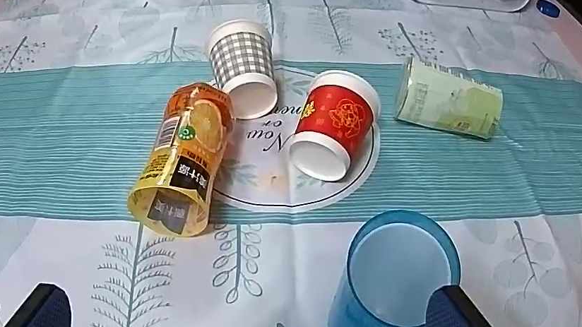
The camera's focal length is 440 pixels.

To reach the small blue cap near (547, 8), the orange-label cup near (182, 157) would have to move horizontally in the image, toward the right.
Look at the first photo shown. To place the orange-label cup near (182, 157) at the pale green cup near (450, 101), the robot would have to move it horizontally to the right in the image.
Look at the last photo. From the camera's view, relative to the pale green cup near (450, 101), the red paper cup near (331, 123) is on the left.
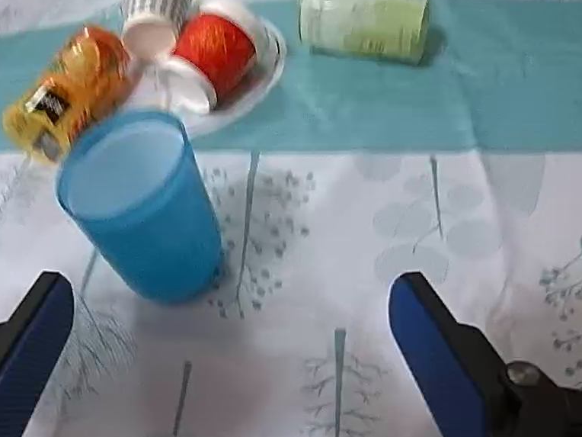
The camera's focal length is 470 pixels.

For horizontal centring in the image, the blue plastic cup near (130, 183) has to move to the right.
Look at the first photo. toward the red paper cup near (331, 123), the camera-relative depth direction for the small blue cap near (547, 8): closer
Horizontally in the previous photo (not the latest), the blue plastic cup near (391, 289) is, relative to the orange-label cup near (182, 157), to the right.
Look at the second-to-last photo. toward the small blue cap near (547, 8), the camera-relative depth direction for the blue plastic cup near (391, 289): farther
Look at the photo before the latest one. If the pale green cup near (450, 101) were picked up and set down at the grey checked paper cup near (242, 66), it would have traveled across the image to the left.
